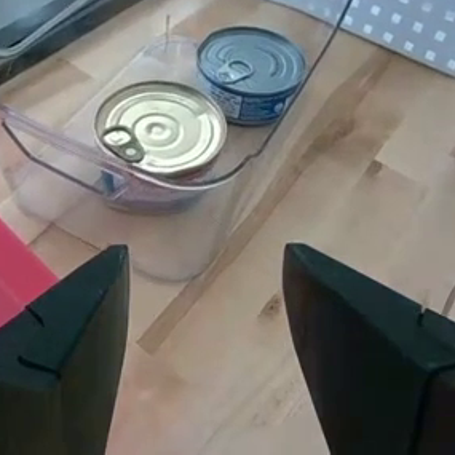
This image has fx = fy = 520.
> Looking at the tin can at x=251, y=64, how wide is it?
8.0 centimeters
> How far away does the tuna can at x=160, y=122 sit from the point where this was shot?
34.0 centimeters
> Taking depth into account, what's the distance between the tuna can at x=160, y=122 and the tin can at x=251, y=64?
10.4 centimeters
